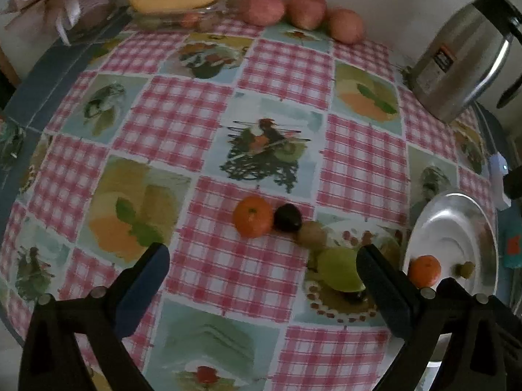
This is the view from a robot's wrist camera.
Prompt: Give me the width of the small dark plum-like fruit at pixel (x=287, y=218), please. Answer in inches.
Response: approximately 1.0 in

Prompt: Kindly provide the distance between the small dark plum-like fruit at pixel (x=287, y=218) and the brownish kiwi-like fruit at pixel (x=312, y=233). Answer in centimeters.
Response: approximately 2.7 cm

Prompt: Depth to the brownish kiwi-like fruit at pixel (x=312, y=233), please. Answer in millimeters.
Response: approximately 196 mm

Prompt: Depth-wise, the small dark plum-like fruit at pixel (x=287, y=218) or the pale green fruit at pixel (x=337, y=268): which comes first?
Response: the pale green fruit

